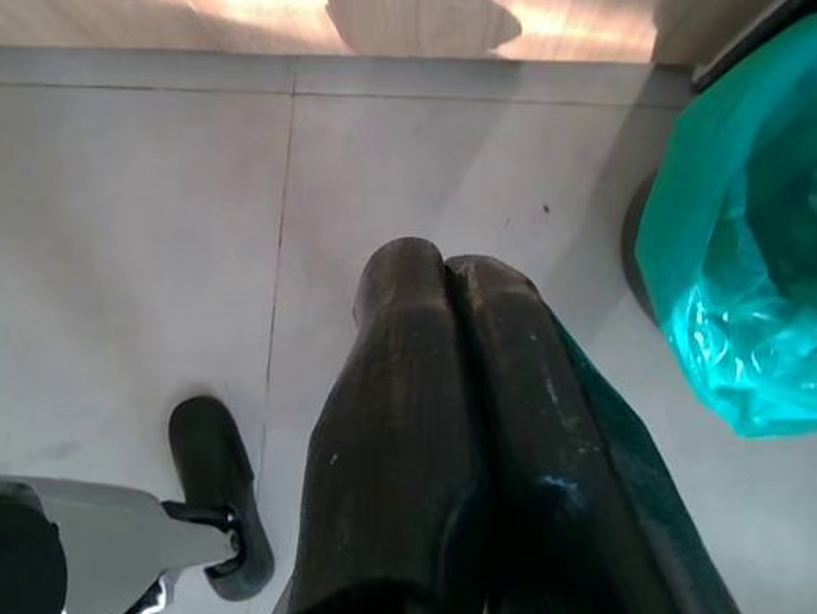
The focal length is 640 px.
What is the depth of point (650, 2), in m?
0.50
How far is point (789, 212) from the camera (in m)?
0.48
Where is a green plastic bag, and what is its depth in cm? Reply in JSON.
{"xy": [784, 228], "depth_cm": 48.6}
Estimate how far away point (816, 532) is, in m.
0.58
